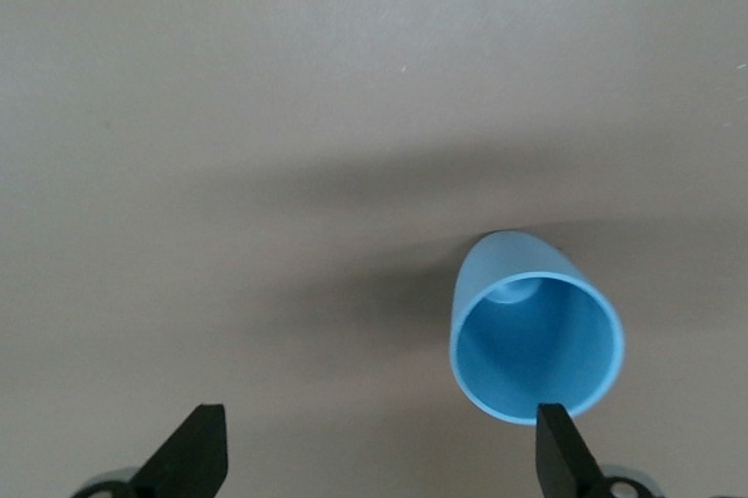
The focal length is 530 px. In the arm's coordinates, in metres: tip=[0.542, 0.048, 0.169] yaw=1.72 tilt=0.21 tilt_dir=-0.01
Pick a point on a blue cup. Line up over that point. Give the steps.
Blue cup: pixel (537, 336)
Going straight down, the gripper lands at: (408, 234)
Error right in the image: about 0.078 m
Error up in the image: about -0.054 m
Image right, in the arm's axes = (cos(yaw), sin(yaw)) = (cos(1.72), sin(1.72)) = (-0.149, 0.989)
Image up, in the arm's axes = (-sin(yaw), cos(yaw)) = (-0.989, -0.149)
Move = error right * image right + error up * image up = 0.078 * (-0.149, 0.989) + (-0.054) * (-0.989, -0.149) = (0.042, 0.085) m
Target = tip + move = (0.542, 0.048) + (0.042, 0.085) = (0.584, 0.133) m
Distance to move = sqrt(0.042^2 + 0.085^2) = 0.095 m
Lined up already (within 0.02 m)? 0.095 >= 0.02, so no
